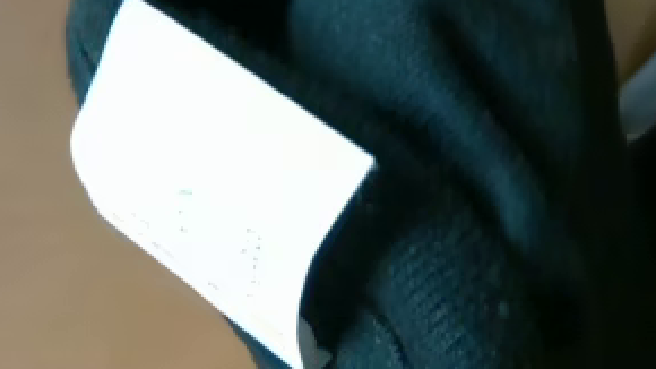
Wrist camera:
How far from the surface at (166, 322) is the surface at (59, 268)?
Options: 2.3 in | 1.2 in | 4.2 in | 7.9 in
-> 2.3 in
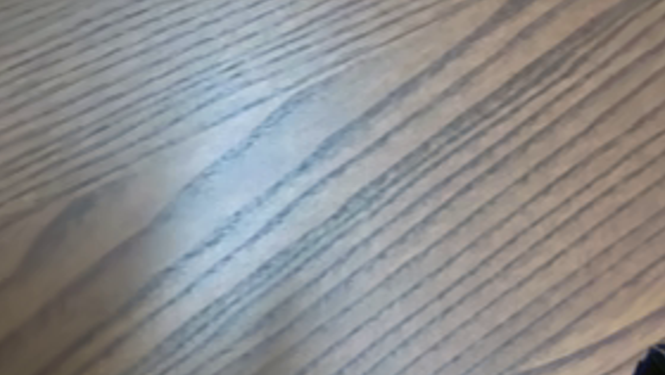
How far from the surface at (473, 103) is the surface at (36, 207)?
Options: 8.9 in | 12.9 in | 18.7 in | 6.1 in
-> 6.1 in
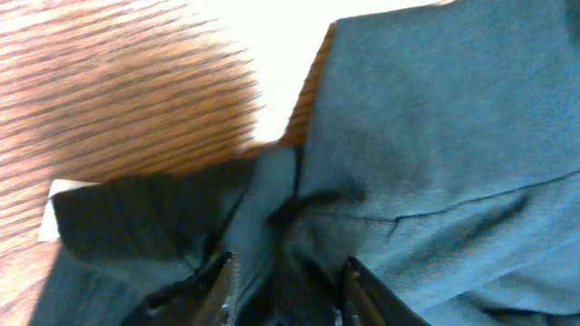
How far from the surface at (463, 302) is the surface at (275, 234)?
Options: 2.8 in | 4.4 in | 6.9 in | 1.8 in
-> 4.4 in
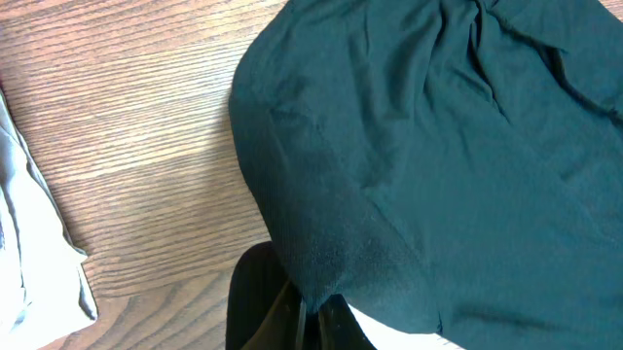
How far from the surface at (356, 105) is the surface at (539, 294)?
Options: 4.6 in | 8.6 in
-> 8.6 in
